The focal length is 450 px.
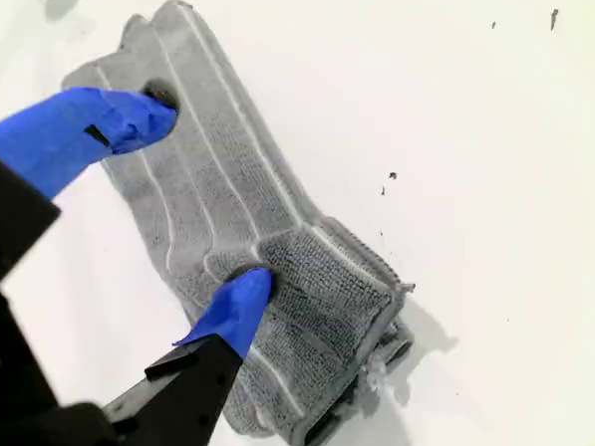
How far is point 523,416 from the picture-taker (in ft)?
0.515

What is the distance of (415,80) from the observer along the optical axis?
202 mm

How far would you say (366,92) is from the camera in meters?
0.215

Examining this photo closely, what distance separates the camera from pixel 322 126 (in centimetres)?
22.5

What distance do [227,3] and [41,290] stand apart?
244 millimetres

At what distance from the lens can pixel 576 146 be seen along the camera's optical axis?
6.42 inches

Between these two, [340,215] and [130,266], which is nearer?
[340,215]

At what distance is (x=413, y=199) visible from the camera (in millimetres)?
192

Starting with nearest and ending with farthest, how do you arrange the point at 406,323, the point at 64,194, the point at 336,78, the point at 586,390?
1. the point at 586,390
2. the point at 406,323
3. the point at 336,78
4. the point at 64,194

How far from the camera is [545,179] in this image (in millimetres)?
166

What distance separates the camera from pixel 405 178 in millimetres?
195

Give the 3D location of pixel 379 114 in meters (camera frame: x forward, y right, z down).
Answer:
(0.209, 0.038, -0.050)

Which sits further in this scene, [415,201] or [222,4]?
[222,4]

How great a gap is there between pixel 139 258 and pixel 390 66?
0.185 meters

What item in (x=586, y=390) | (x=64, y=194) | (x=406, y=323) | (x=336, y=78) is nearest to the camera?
(x=586, y=390)

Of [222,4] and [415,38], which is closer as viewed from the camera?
[415,38]

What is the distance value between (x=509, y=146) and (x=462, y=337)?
7.6 centimetres

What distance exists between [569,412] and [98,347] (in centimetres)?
26.1

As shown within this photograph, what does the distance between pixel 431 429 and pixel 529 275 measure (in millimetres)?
69

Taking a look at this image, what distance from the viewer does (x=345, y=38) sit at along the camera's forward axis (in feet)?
0.744

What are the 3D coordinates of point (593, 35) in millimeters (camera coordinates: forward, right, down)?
(167, 110, -70)

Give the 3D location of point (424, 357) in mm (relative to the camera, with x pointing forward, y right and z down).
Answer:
(178, 50, 53)
